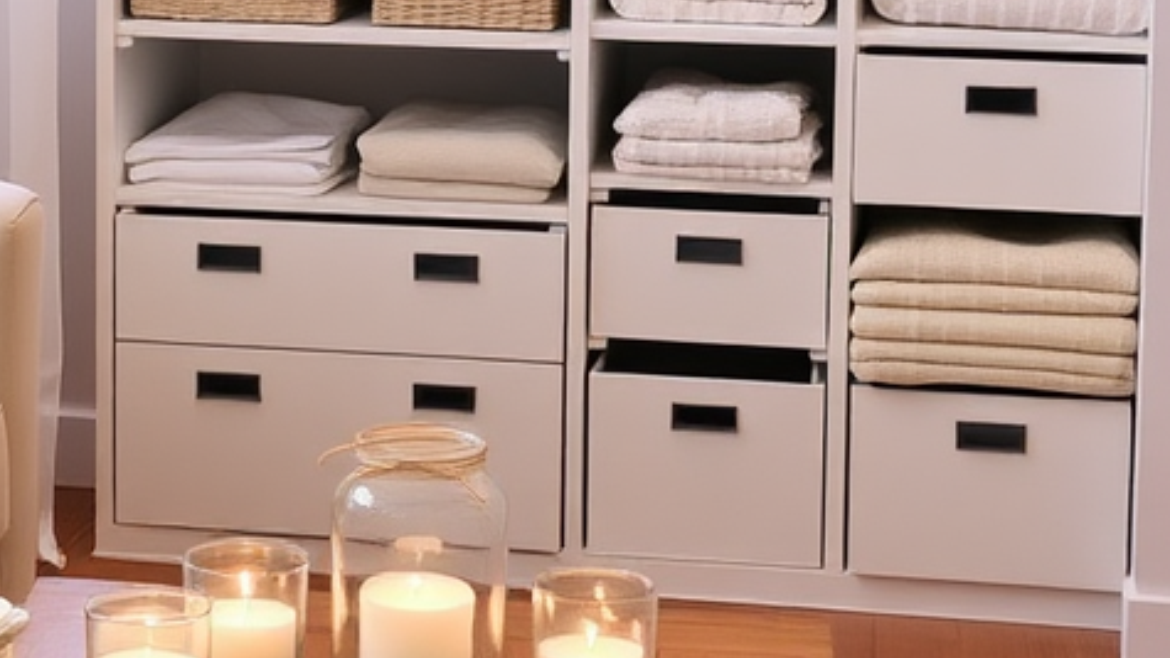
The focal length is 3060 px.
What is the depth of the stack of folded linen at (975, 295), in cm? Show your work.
Endpoints: (851, 297), (1136, 310)
Real size: about 34.4 cm
Apparent size = sqrt((1136 - 851)^2 + (310 - 297)^2) = 285 px
Depth = focal length * real size / apparent size = 3060 * 34.4 / 285 = 369.3 cm
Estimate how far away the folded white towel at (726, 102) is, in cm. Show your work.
Endpoints: (622, 109), (816, 117)
Real size: about 24.1 cm
Apparent size = sqrt((816 - 622)^2 + (117 - 109)^2) = 194 px
Depth = focal length * real size / apparent size = 3060 * 24.1 / 194 = 380.1 cm
